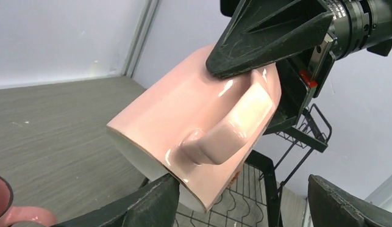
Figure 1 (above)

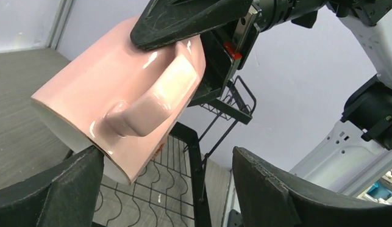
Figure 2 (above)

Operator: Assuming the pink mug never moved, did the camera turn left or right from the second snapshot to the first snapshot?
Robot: left
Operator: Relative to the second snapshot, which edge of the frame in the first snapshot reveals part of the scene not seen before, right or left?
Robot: left
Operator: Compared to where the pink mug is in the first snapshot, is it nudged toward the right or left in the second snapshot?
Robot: left
